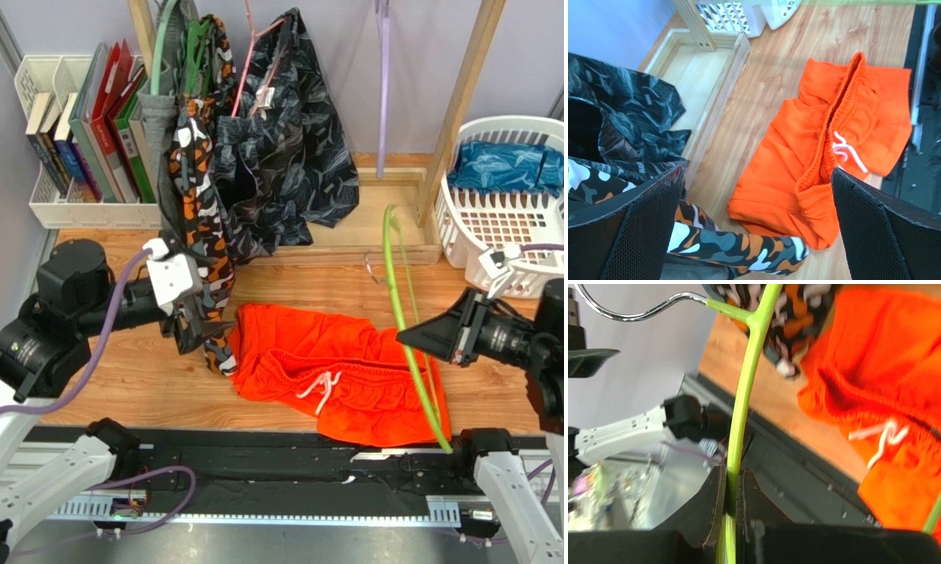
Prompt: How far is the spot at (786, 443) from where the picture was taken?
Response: 0.552m

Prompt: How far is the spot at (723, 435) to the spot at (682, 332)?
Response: 0.377m

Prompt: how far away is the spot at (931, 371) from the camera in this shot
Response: 0.356m

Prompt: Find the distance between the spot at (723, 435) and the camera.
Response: 0.670m

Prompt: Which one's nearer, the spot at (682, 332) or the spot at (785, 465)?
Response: the spot at (785, 465)

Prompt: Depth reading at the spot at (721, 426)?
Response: 0.661m

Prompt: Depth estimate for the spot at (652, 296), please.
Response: 0.790m

